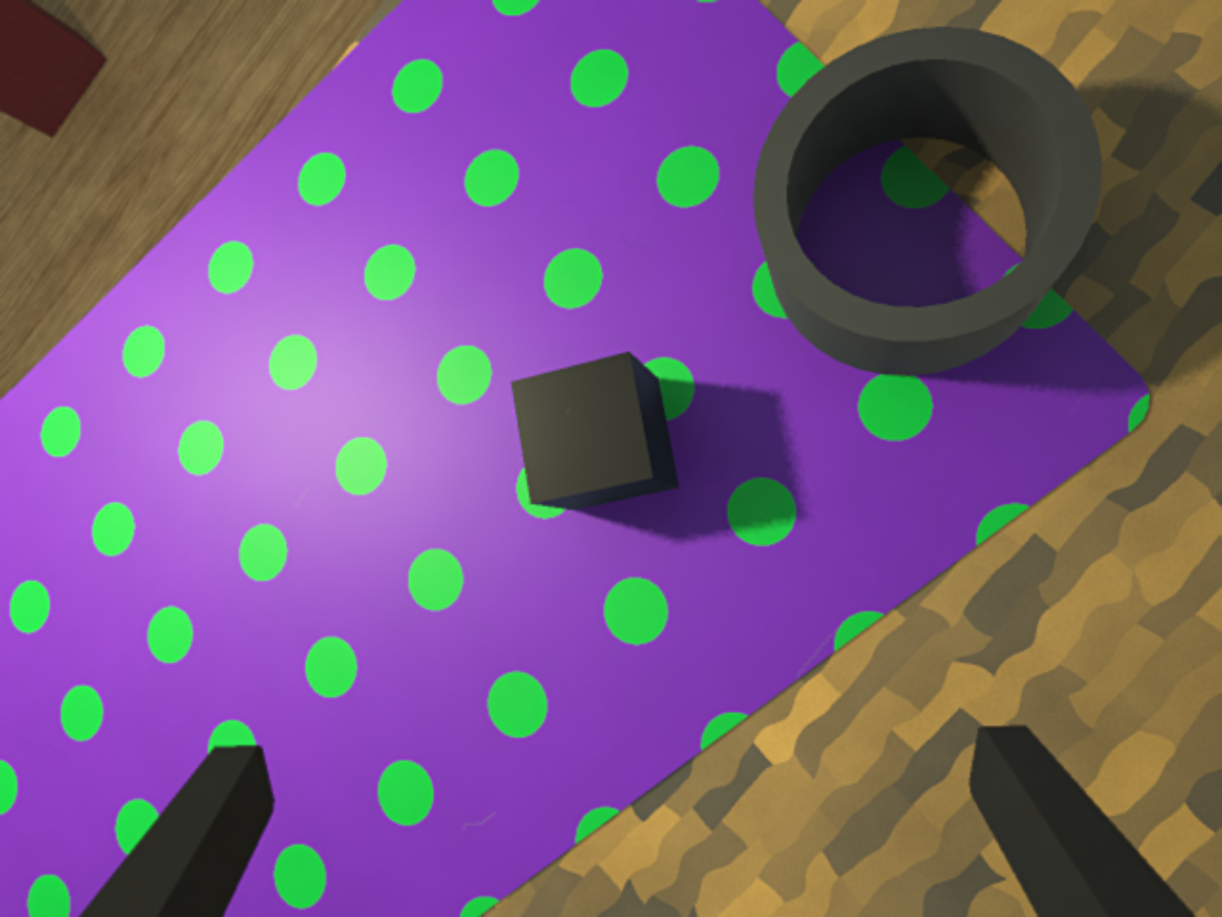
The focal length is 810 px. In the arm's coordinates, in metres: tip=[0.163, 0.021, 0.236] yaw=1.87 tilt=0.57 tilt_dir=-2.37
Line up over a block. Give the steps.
Block: at (594, 434)
Going straight down, the gripper lands at: (750, 644)
Error right in the picture ≈ -0.043 m
Error up in the picture ≈ 0.071 m
Picture right, in the arm's axes = (cos(yaw), sin(yaw)) = (cos(1.87), sin(1.87)) = (-0.295, 0.956)
Picture up, in the arm's axes = (-sin(yaw), cos(yaw)) = (-0.956, -0.295)
Move = error right × picture right + error up × picture up = -0.043 × (-0.295, 0.956) + 0.071 × (-0.956, -0.295) = (-0.055, -0.062) m
New position = tip + move = (0.163, 0.021) + (-0.055, -0.062) = (0.108, -0.041) m
Distance to move = √((-0.055)² + (-0.062)²) = 0.083 m
Lined up before the move (within 0.02 m)? 0.083 ≥ 0.02, so no
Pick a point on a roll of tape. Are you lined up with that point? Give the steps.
Roll of tape: at (951, 106)
Going straight down, the gripper lands at: (750, 644)
Error right in the picture ≈ 0.075 m
Error up in the picture ≈ 0.173 m
Picture right, in the arm's axes = (cos(yaw), sin(yaw)) = (cos(1.87), sin(1.87)) = (-0.295, 0.956)
Picture up, in the arm's axes = (-sin(yaw), cos(yaw)) = (-0.956, -0.295)
Move = error right × picture right + error up × picture up = 0.075 × (-0.295, 0.956) + 0.173 × (-0.956, -0.295) = (-0.188, 0.021) m
New position = tip + move = (0.163, 0.021) + (-0.188, 0.021) = (-0.025, 0.042) m
Distance to move = √((-0.188)² + 0.021²) = 0.189 m
Lined up (within 0.02 m)? 0.189 ≥ 0.02, so no
